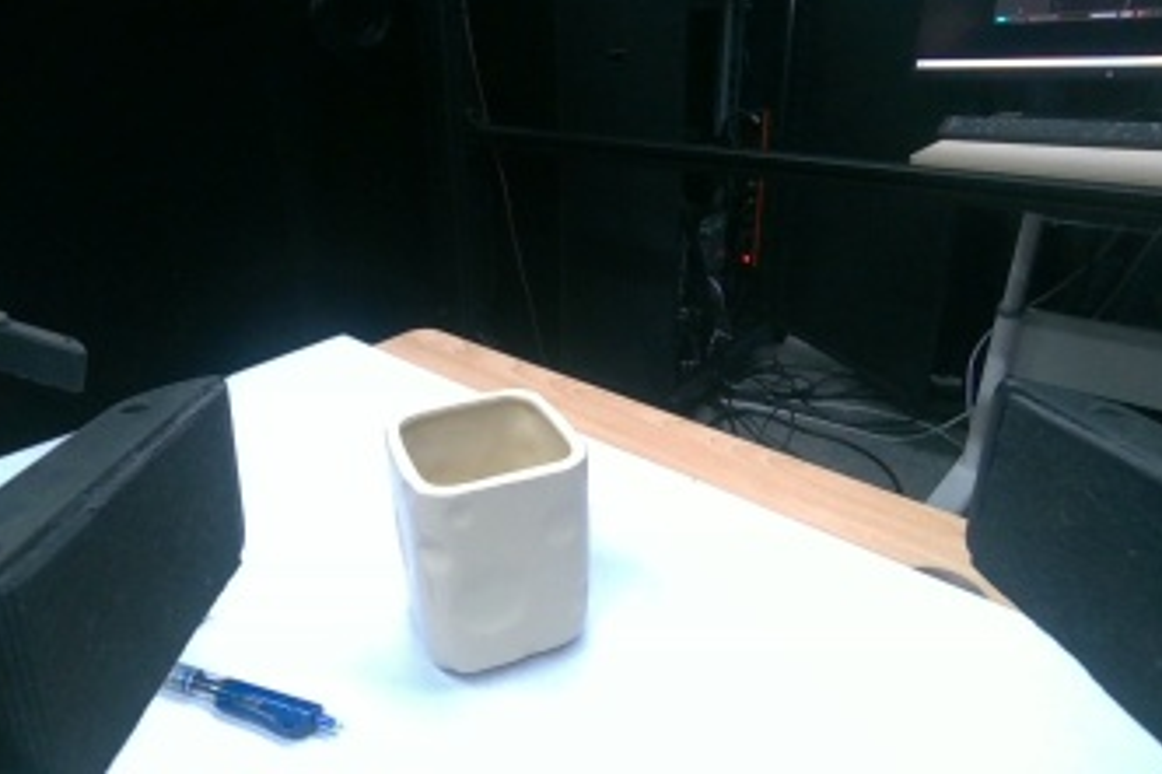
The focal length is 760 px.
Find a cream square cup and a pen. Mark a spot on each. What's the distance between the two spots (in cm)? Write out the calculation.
Cream square cup: at (474, 611), depth ≈ 33.6 cm
Pen: at (292, 716), depth ≈ 33.4 cm
Gap in the image plane ≈ 9.2 cm
Depth gap = 33.6 - 33.4 = 0.2 cm
Distance = sqrt(gap in the image plane^2 + depth gap^2) = sqrt(9.2^2 + 0.2^2) = 9.2 cm
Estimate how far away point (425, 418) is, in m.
0.375
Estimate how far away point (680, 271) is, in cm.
183.2
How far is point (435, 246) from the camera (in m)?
1.632
